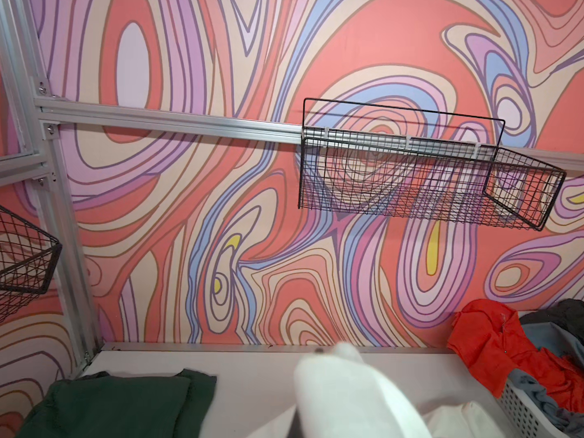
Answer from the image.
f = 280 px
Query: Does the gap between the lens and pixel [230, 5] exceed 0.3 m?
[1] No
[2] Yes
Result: 2
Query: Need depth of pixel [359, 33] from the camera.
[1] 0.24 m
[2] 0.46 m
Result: 2
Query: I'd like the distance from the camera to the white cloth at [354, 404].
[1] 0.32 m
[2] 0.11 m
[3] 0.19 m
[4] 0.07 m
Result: 4
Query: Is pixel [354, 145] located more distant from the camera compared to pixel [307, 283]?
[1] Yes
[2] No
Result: 2
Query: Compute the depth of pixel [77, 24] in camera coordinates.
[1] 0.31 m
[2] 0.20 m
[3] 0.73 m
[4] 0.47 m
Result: 4
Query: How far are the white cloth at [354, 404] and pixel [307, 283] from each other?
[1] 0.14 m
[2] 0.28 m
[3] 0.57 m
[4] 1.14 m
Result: 3
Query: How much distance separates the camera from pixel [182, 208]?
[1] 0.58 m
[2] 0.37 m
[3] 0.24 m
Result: 1
